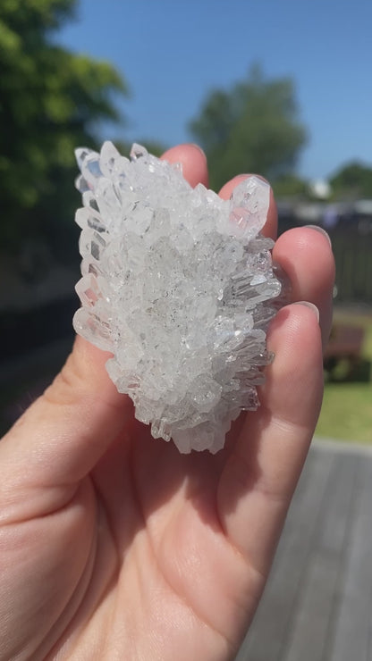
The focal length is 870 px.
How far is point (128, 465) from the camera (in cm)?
26.3
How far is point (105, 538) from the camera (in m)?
0.255
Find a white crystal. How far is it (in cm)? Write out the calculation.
Location: (175, 292)
Endpoints: (135, 145), (215, 450)
Apparent size = sqrt((215 - 135)^2 + (450 - 145)^2) = 315 px
True size ≈ 7.9 cm
Distance = focal length * true size / apparent size = 870 * 7.9 / 315 = 21.8 cm
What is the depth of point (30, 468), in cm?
22.8
